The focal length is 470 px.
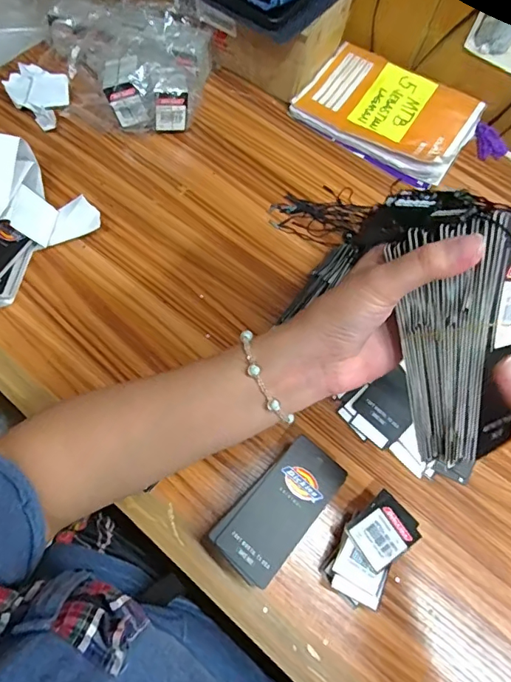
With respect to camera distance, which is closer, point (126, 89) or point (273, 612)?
point (273, 612)

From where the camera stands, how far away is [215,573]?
0.388 m

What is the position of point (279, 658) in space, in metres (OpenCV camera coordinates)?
(0.018, 0.243, 0.370)

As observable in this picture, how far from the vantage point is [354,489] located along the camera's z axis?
1.386 feet

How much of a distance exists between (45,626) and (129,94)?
19.70 inches

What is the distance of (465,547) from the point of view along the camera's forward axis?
1.358 feet

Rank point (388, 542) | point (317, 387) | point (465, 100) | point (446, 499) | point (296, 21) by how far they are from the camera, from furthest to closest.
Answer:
1. point (465, 100)
2. point (296, 21)
3. point (446, 499)
4. point (388, 542)
5. point (317, 387)

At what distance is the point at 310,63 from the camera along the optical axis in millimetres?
566

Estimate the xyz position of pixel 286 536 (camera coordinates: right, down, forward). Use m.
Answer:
(0.023, 0.150, 0.367)

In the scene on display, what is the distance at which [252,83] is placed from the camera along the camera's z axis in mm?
598

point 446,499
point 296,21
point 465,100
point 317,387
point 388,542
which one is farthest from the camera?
point 465,100

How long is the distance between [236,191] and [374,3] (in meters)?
0.301

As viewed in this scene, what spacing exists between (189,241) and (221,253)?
3.7 centimetres

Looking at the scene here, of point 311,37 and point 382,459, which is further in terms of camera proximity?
point 311,37

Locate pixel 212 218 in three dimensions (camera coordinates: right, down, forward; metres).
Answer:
(-0.049, -0.139, 0.519)

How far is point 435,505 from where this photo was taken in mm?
423

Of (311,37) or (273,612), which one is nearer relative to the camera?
(273,612)

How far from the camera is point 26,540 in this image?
0.269m

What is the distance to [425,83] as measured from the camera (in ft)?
1.938

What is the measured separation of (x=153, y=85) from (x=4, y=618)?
49.6 cm

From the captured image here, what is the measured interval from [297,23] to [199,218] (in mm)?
233

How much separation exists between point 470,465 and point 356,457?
101 mm

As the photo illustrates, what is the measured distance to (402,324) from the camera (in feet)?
0.853
